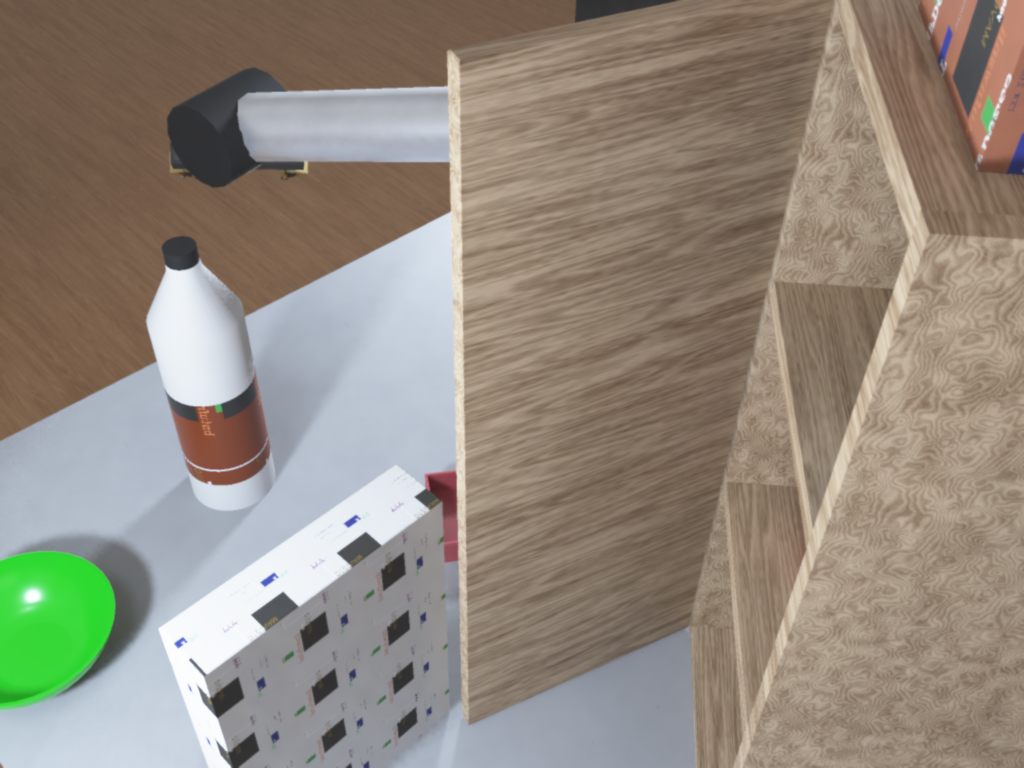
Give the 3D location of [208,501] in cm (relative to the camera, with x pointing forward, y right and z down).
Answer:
(113.5, -31.8, 12.3)

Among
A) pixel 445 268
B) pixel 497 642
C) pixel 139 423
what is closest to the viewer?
pixel 497 642

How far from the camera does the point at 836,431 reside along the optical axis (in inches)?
25.15

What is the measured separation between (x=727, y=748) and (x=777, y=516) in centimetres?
22.6

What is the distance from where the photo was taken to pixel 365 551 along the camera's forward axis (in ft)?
2.433

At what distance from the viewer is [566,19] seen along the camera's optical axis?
3.811m

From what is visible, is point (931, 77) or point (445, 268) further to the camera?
point (445, 268)

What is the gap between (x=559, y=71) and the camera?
0.556 m

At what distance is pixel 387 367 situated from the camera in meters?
1.305

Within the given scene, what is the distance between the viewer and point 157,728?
3.147 feet

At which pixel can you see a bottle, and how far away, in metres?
(210,381), 1.014 metres

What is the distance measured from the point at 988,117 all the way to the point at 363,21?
11.746 feet

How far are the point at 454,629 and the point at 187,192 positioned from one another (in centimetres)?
225.4

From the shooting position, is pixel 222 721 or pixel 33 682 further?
pixel 33 682

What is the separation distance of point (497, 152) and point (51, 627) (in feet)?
2.360

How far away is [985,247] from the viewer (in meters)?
0.430

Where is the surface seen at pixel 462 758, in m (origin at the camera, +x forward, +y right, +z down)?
(0.945, -0.043, 0.327)

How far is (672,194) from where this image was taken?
2.141 ft
